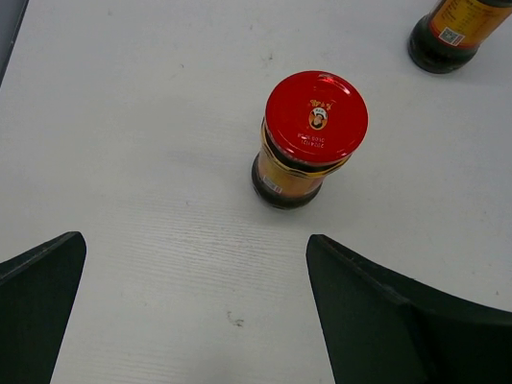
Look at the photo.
Please tell me the depth of the red-lidded jar seen at <314, 124> as seen from the camera. A rough figure will do. Say it as you would aloud.

Two hundred thirty-two millimetres

In which lateral direction, left or right, does the red-lidded jar seen at <314, 124> sit relative to the gripper?

Right

